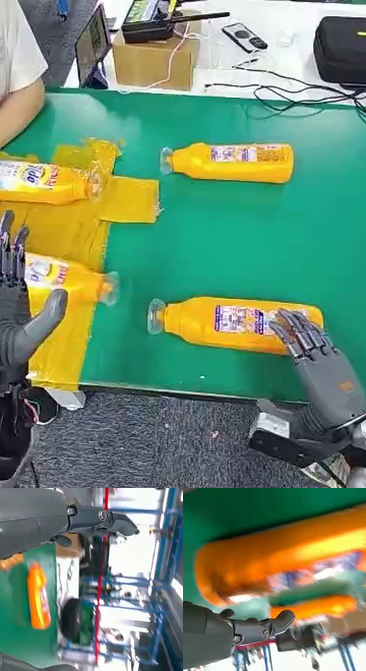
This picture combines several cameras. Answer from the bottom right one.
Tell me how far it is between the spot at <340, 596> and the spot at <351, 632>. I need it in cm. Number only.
35.9
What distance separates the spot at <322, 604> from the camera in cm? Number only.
51.9
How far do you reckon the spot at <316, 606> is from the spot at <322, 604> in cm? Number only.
1.9
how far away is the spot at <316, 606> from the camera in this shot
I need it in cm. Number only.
52.0
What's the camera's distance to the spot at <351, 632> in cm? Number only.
78.9
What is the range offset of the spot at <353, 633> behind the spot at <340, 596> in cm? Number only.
26.0
